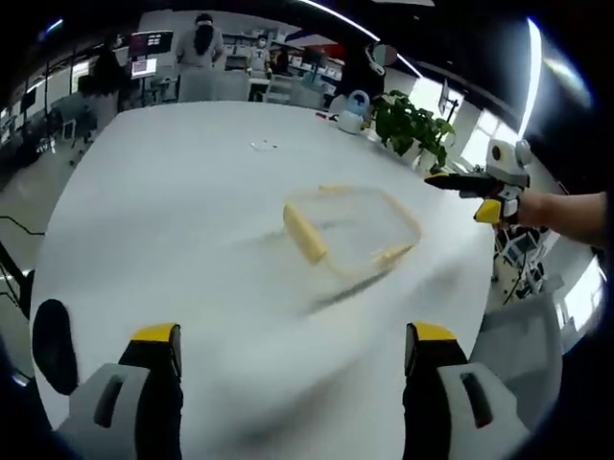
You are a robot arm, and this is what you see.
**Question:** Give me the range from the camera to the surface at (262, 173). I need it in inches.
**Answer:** The depth is 14.0 inches.

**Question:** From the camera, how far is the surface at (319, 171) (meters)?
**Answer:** Depth: 0.428 meters.

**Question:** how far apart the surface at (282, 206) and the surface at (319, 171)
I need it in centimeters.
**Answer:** It's about 17.1 centimeters.

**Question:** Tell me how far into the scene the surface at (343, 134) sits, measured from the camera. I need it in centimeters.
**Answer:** Estimated at 77.3 centimeters.

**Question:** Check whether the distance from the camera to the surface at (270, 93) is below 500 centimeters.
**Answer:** yes

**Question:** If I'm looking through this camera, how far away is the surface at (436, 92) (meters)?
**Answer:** It's about 3.357 meters away.

